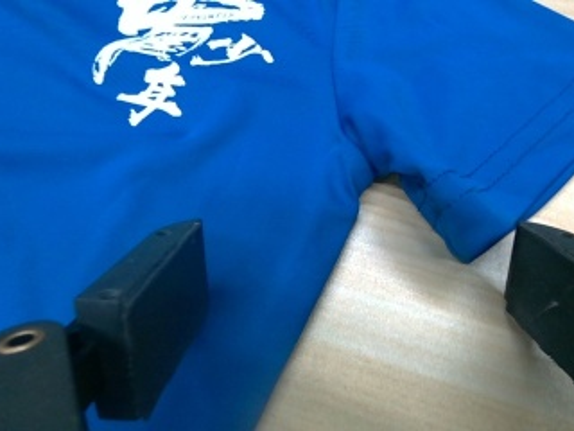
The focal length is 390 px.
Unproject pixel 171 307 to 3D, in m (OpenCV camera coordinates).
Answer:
(-0.021, 0.017, 0.075)

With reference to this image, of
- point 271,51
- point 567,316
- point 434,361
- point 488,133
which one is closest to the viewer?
point 567,316

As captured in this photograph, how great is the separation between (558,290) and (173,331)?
73mm

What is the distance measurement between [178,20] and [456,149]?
0.123 m

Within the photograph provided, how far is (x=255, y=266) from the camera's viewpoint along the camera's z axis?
110mm

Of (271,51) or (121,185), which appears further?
(271,51)

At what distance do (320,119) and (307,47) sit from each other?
0.038 metres

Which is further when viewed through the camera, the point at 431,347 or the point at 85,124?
the point at 85,124

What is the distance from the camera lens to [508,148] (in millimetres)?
122

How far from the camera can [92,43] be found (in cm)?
16.1

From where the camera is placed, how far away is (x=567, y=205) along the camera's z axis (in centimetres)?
11.3

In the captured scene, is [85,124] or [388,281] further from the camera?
[85,124]

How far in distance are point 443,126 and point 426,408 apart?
0.284 ft

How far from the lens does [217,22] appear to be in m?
0.162

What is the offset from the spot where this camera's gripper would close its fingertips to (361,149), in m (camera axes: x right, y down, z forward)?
(0.004, -0.027, 0.010)

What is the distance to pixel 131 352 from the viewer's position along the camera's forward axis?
0.207 feet

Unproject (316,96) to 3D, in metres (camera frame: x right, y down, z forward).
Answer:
(0.011, -0.042, 0.138)

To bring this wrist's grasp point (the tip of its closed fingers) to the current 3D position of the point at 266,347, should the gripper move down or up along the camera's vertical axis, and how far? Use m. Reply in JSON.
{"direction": "down", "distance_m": 0.027}

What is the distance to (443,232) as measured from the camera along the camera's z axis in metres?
0.099

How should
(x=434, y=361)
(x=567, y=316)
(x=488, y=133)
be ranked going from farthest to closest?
(x=488, y=133)
(x=434, y=361)
(x=567, y=316)

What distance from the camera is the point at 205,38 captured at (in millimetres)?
157

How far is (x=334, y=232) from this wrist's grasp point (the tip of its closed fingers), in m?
0.006

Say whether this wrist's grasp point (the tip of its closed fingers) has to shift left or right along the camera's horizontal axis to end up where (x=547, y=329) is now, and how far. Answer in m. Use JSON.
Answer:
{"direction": "right", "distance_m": 0.032}

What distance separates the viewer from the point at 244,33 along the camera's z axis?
15.7cm

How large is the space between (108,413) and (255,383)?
38 mm

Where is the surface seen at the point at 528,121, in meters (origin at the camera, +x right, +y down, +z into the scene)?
(0.083, -0.032, 0.126)

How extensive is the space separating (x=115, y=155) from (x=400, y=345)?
105mm
